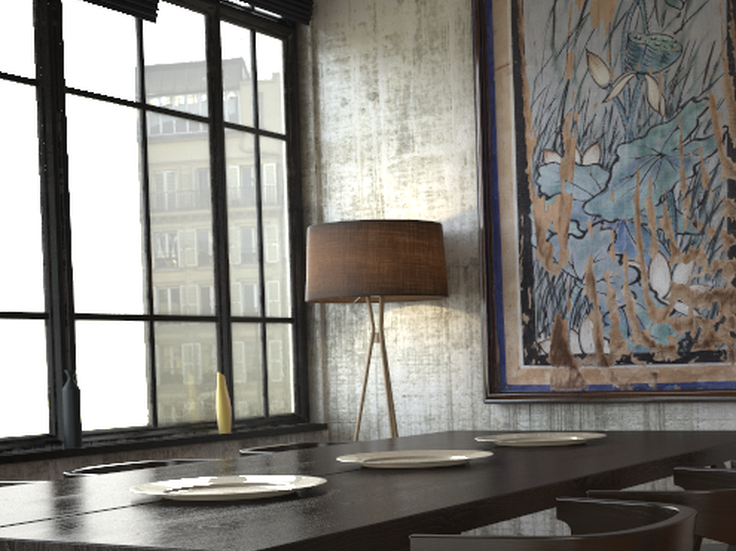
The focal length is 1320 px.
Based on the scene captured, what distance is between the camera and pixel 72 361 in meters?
6.04

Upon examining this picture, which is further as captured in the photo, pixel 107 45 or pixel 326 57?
pixel 326 57

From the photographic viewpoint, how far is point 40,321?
596 centimetres

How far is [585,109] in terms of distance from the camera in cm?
677

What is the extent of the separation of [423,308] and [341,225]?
86 cm

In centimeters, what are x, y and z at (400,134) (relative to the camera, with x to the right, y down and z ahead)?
(18, -78, 742)

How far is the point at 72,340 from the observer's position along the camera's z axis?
606 cm

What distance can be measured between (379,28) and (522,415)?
231 centimetres

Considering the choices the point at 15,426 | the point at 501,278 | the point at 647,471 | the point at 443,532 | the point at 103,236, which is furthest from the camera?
the point at 501,278

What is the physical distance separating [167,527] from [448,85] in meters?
4.80

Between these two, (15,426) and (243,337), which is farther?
(243,337)

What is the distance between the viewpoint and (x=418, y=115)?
290 inches

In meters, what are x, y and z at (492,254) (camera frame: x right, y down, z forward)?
(0.66, -0.11, 7.01)

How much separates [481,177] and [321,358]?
4.78 feet

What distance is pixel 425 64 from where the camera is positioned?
7353 mm

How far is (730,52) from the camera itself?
6.37 m

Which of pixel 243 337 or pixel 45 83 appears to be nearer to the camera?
pixel 45 83

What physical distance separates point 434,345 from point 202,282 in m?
1.31

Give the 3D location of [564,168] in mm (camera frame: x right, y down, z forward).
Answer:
(1009, -546, 6810)

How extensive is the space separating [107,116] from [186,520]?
3.80 meters

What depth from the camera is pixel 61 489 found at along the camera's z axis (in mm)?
3844

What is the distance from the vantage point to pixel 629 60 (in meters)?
6.65

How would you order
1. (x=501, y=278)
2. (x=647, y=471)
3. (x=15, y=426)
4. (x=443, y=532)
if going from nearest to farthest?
(x=443, y=532) < (x=647, y=471) < (x=15, y=426) < (x=501, y=278)
